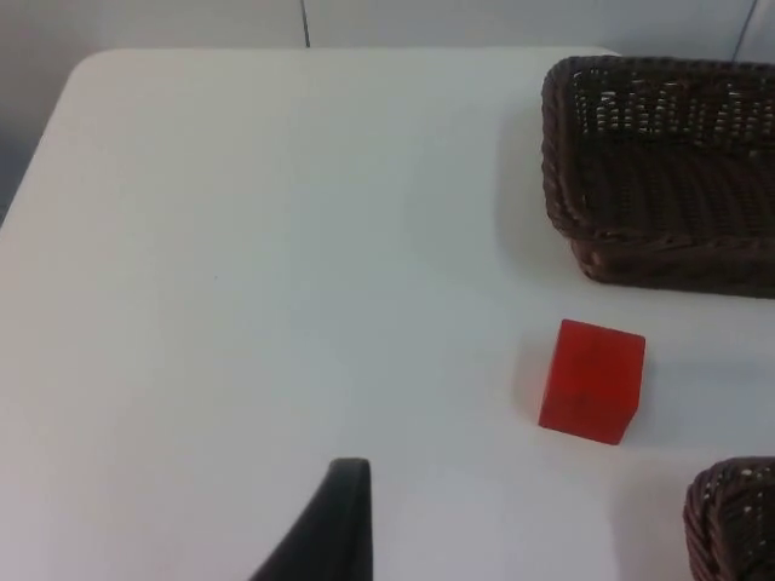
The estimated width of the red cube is 2.0 inches.
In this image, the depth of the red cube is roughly 16.4 inches.
